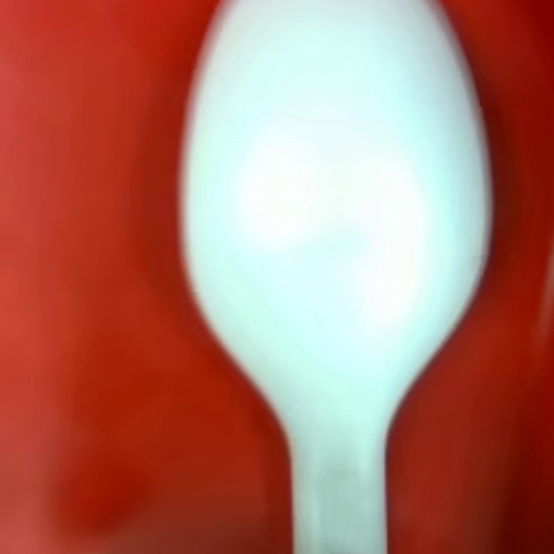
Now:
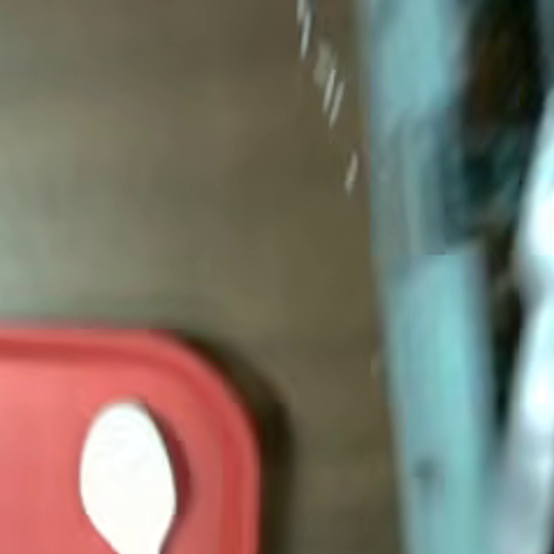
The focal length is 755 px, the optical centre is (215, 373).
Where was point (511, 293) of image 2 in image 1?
out of view
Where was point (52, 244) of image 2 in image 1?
out of view
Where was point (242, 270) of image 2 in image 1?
out of view
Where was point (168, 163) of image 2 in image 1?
out of view
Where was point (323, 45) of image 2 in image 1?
out of view
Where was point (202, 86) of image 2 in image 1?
out of view
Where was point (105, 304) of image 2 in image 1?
out of view
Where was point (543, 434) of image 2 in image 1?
out of view
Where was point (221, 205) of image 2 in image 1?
out of view
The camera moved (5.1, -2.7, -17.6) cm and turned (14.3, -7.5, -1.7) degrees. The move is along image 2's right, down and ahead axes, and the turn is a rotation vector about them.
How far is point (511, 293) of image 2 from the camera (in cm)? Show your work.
In image 1: out of view, so can't triangulate
Estimated depth ≈ 23.7 cm
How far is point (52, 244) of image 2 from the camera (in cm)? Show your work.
In image 1: out of view, so can't triangulate
Estimated depth ≈ 27.2 cm
